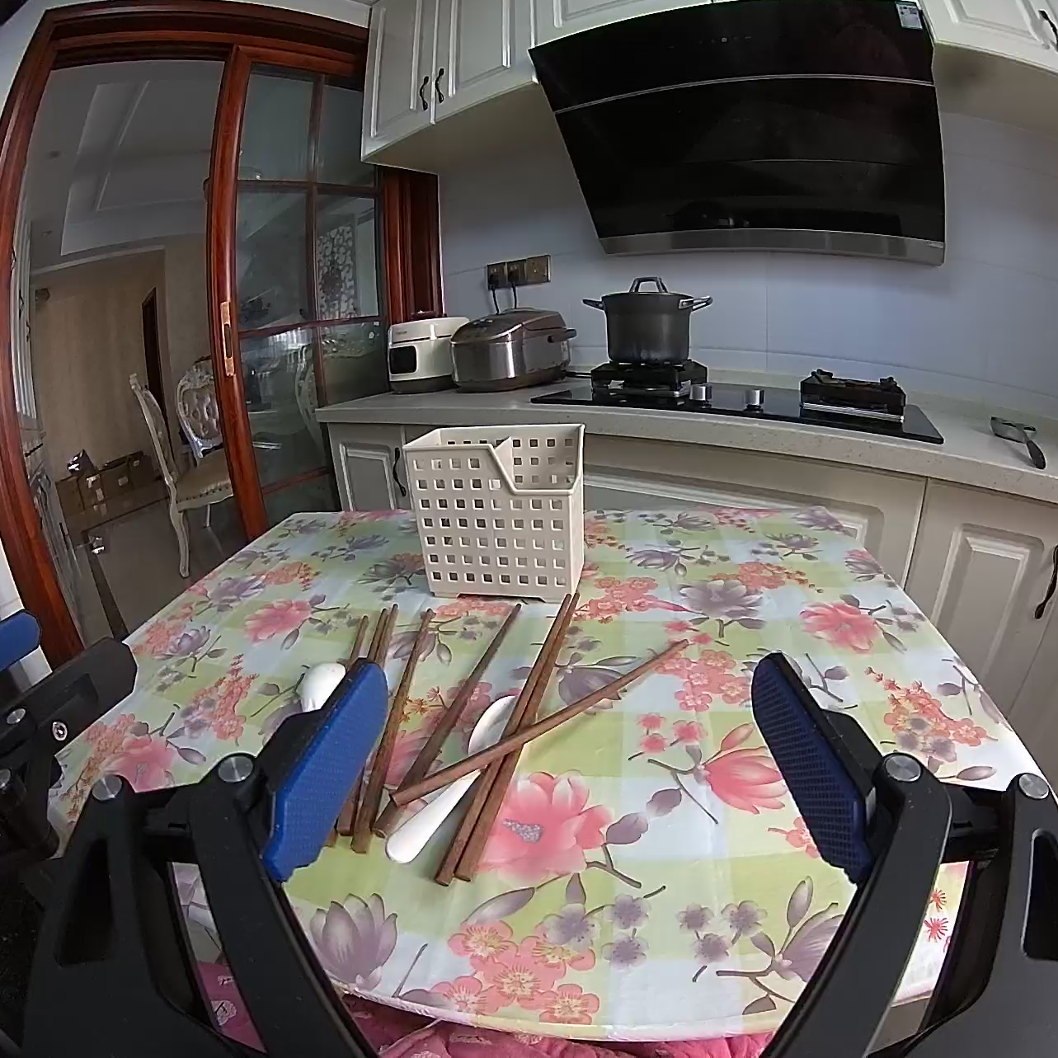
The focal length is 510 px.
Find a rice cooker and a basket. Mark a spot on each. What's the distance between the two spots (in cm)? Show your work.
Rice cooker: pixel (418, 345), depth ≈ 137.5 cm
Basket: pixel (496, 494), depth ≈ 42.5 cm
Offset across the image ≈ 64.0 cm
Depth offset = 137.5 - 42.5 = 95.0 cm
Total distance = sqrt(offset across the image^2 + depth offset^2) = sqrt(64.0^2 + 95.0^2) = 114.5 cm
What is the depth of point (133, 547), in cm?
260.2
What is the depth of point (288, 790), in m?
0.066
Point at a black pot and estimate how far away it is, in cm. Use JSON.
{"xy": [647, 326], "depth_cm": 101.4}
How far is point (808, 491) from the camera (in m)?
0.747
